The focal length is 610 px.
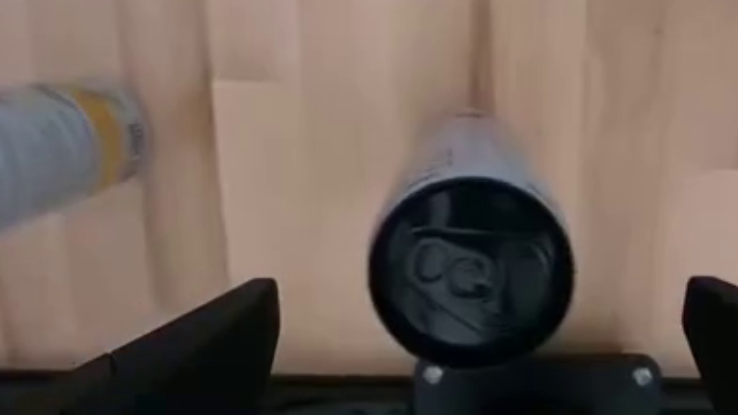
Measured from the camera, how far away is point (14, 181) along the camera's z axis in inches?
9.03

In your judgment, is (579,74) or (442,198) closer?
(442,198)

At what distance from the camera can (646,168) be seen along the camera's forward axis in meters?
0.294

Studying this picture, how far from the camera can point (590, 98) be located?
29.0 cm

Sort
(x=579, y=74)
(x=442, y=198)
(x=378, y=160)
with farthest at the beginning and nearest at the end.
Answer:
(x=378, y=160) → (x=579, y=74) → (x=442, y=198)

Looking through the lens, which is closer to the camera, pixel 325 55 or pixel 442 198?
pixel 442 198

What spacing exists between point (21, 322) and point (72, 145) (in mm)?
159

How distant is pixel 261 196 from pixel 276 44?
0.258 feet

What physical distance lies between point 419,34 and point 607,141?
0.353ft

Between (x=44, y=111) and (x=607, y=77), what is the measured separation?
0.248 meters

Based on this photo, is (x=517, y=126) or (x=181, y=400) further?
(x=517, y=126)

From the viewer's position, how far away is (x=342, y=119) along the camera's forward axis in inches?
12.24

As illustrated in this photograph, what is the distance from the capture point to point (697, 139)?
0.287m

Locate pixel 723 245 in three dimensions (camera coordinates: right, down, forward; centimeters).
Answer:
(18.5, 2.0, 29.8)

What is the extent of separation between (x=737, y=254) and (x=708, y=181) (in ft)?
0.143

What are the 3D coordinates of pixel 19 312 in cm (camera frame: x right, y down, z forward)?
(-19.7, 6.0, 36.8)

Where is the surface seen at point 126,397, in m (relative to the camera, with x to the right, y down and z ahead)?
(-0.025, 0.020, 0.067)

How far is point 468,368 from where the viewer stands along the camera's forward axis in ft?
0.534

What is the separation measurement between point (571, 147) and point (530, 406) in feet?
0.439

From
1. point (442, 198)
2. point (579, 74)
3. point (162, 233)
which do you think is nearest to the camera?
point (442, 198)

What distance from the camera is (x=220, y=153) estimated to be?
32.5cm

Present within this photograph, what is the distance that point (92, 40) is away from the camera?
12.57 inches

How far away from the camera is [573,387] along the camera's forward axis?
30.4 cm
